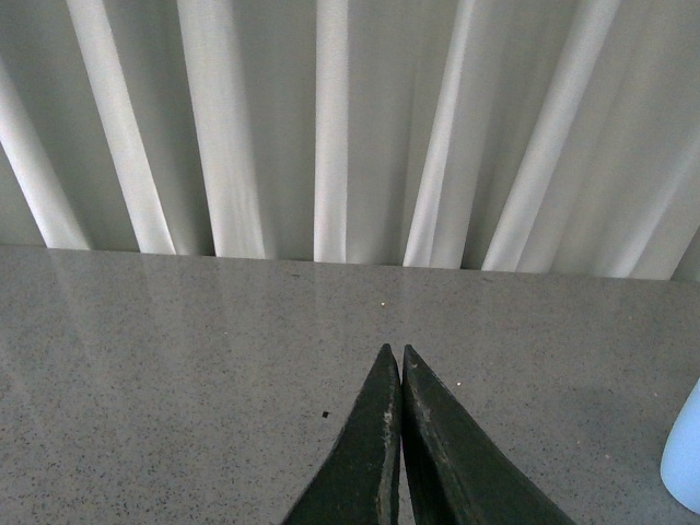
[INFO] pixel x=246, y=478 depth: 36 cm
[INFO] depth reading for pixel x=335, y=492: 6 cm
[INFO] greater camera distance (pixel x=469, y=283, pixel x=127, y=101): pixel x=469, y=283
